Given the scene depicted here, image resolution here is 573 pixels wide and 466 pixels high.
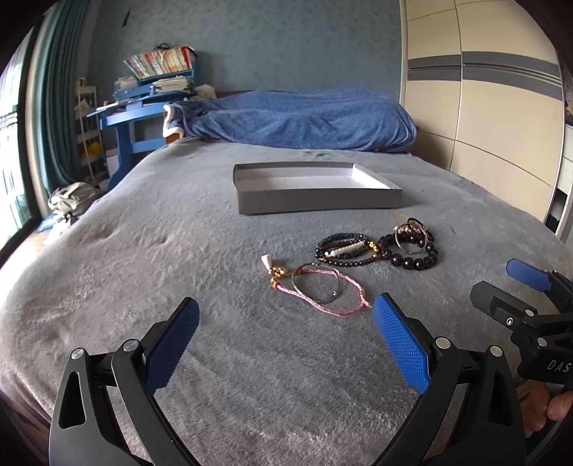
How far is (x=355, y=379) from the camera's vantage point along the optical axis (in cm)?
11.4

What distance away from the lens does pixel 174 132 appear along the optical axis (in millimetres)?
916

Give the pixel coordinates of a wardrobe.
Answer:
(501, 107)

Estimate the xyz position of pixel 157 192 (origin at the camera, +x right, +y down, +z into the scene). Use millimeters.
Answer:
(-264, -90, 388)

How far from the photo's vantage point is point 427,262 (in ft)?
0.72

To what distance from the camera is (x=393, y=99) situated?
106.7cm

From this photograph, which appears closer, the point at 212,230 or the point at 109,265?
the point at 109,265

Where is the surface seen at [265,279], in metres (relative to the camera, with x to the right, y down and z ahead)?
(-0.020, 0.040, 0.205)

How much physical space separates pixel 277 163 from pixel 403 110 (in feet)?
3.54

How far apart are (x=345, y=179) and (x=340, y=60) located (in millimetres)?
1778

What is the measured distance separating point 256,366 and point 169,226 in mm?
241

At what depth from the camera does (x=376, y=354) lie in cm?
12.9

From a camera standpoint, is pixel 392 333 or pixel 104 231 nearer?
pixel 392 333

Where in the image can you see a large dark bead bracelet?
[415,256]

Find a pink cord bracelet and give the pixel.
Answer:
(324, 292)

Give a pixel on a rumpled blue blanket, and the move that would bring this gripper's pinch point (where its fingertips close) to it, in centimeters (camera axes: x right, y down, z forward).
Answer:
(307, 118), offset (10.8, -64.8, 90.0)

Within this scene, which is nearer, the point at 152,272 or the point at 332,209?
the point at 152,272

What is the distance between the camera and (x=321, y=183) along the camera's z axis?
0.46 meters

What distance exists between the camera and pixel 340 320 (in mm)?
161

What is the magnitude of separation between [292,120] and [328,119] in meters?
0.21

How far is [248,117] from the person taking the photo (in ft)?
3.37

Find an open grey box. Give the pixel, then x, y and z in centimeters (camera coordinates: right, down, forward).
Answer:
(315, 200), at (4.3, -5.5, 33.1)
